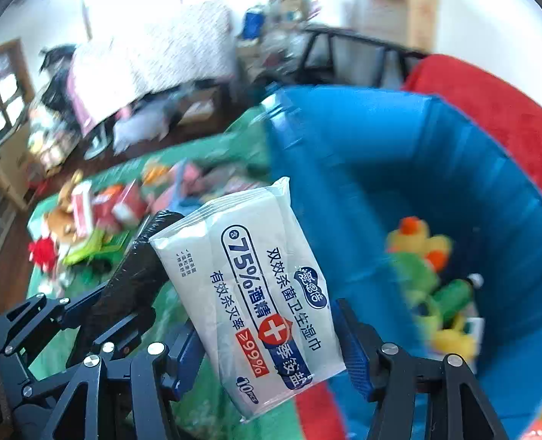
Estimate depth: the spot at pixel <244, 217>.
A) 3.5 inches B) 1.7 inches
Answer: A)
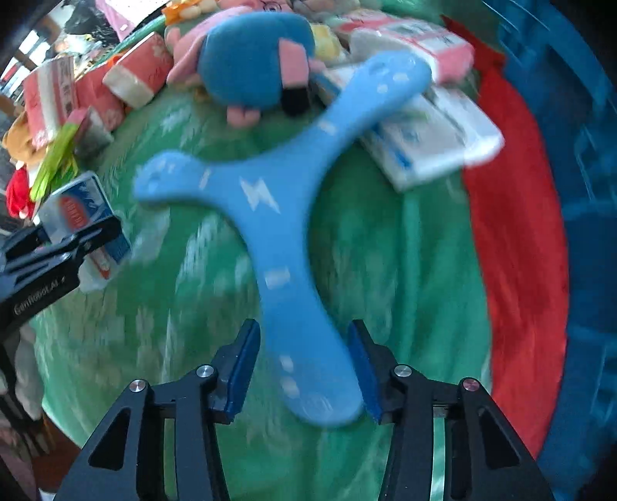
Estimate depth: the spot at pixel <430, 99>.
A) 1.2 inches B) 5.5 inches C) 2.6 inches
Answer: B)
